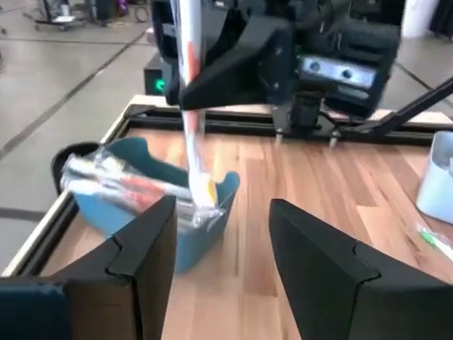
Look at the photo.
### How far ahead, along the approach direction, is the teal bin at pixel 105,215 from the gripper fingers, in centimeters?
About 25.1 cm.

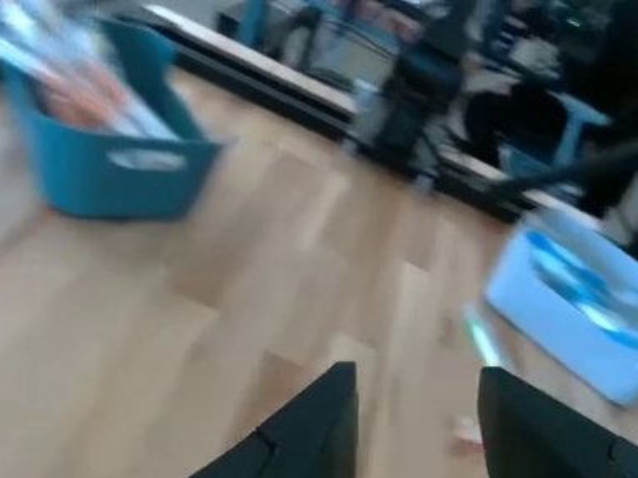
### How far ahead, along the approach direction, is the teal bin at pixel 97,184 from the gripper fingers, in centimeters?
About 28.9 cm.

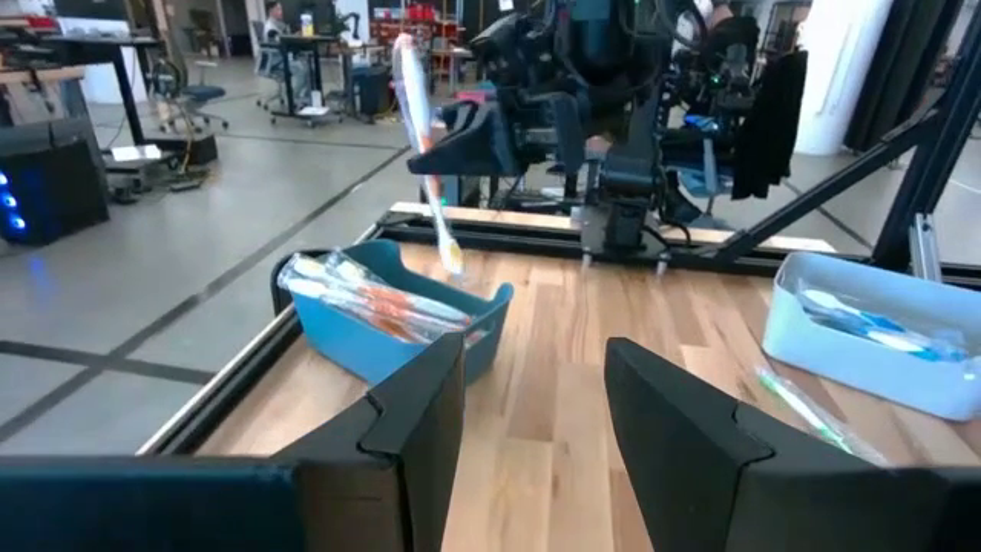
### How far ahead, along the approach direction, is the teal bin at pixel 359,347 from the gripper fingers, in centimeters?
About 29.6 cm.

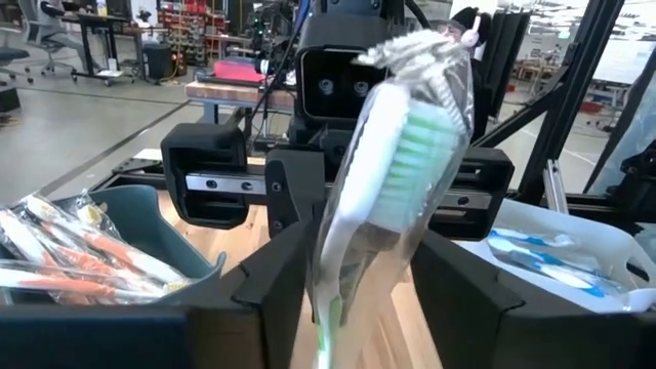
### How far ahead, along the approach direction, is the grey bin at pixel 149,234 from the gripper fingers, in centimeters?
About 24.5 cm.

